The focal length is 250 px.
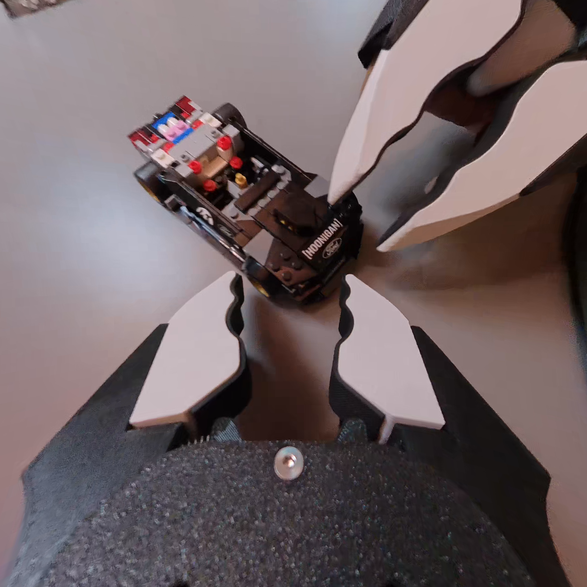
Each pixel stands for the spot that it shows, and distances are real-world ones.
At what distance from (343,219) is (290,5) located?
24.5cm

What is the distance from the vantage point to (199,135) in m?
0.153

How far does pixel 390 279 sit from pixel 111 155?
21.6cm

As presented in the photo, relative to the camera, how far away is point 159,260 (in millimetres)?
159

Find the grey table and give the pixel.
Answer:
(79, 222)

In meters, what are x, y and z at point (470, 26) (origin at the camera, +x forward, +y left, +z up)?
(0.083, -0.059, 0.089)

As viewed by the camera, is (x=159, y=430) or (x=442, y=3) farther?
(x=442, y=3)

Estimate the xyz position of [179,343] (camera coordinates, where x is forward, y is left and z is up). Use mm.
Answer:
(81, 37, -17)

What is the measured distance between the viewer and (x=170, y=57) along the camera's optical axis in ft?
0.672

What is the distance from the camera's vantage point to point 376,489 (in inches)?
1.79

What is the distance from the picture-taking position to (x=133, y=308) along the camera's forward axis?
0.492 feet

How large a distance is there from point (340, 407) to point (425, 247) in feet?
0.451

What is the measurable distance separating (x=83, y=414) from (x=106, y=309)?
11.0cm

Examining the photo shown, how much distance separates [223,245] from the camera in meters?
0.153

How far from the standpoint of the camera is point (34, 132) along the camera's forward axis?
180 millimetres

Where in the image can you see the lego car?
[247, 203]

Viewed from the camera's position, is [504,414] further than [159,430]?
Yes

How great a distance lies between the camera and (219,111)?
16.0cm

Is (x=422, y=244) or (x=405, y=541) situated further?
(x=422, y=244)
